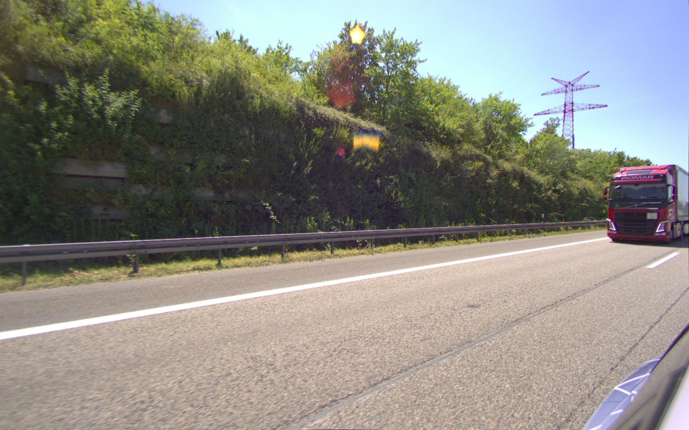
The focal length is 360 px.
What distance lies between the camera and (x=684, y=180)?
737 inches

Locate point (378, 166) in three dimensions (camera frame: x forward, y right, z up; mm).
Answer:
(17641, 1901, 2119)

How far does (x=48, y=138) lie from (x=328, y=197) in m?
9.52

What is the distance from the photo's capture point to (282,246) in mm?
12731

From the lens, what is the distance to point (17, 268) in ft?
26.2

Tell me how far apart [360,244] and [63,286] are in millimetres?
10346

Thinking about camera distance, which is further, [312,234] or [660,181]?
[660,181]

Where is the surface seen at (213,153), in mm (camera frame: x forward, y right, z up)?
(12794, -4529, 2003)

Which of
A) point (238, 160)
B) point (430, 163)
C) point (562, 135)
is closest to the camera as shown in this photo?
point (238, 160)

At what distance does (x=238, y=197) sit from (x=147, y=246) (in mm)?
4952

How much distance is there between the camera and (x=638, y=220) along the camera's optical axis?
17.7 m

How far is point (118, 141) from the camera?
36.1ft

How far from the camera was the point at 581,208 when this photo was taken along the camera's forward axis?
1433 inches

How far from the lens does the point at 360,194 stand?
16708 mm

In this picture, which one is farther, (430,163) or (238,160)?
(430,163)

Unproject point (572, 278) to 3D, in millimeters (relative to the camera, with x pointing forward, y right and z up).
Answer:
(7798, 5092, -1422)

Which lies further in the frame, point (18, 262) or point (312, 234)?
point (312, 234)

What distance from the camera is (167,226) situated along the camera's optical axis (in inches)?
435

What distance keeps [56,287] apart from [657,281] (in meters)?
12.0

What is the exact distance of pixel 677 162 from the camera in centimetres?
1822

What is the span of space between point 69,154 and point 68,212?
81.5 inches

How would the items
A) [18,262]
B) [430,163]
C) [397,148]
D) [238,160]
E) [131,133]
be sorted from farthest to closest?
[430,163]
[397,148]
[238,160]
[131,133]
[18,262]

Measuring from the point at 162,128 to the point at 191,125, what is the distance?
1.00m
